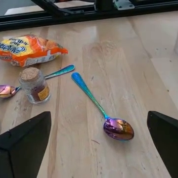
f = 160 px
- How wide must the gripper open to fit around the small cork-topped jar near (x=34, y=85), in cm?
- 3.8 centimetres
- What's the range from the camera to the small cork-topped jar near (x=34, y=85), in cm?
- 25.0 centimetres
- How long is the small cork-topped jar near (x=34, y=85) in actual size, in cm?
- 6.2 centimetres
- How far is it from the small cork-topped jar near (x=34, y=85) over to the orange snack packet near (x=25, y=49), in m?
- 0.095 metres
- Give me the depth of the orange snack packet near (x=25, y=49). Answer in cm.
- 30.4 centimetres
